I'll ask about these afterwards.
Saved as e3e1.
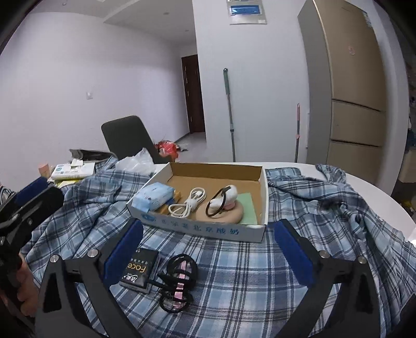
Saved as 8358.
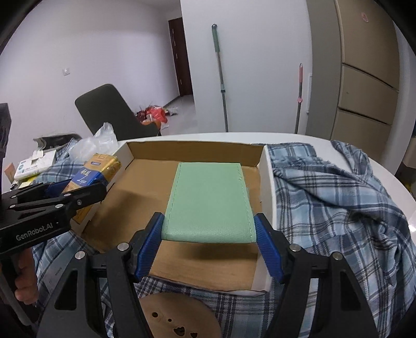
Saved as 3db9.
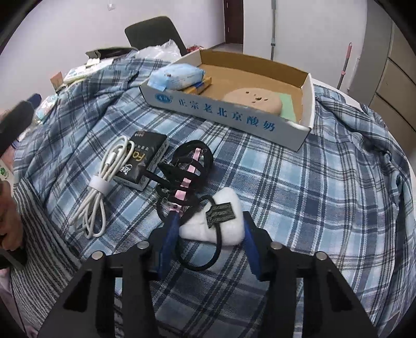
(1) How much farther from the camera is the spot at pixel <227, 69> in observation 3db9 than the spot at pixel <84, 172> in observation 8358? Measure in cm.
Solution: 13.5
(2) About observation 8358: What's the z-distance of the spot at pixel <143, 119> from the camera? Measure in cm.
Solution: 209.4
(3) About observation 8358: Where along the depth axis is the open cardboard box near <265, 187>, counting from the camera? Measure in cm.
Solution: 17.7
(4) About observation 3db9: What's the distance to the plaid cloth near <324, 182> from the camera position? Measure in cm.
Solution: 14.2
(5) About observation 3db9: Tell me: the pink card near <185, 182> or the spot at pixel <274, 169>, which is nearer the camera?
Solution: pink card near <185, 182>
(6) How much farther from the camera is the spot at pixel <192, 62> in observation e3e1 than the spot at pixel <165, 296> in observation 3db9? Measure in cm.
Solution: 326.2
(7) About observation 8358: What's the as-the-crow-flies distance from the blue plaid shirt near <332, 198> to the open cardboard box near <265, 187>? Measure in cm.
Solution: 9.8
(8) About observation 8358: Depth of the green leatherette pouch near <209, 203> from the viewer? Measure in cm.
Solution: 12.9
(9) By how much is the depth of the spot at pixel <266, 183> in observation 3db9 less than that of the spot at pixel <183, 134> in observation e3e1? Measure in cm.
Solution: 374.9
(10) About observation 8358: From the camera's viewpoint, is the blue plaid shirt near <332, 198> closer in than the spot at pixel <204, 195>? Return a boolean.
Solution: false
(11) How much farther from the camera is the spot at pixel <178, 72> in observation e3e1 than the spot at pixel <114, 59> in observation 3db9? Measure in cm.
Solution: 298.2
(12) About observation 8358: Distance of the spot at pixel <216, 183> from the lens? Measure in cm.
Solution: 14.8
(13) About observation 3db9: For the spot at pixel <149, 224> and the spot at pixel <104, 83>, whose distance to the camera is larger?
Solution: spot at pixel <104, 83>
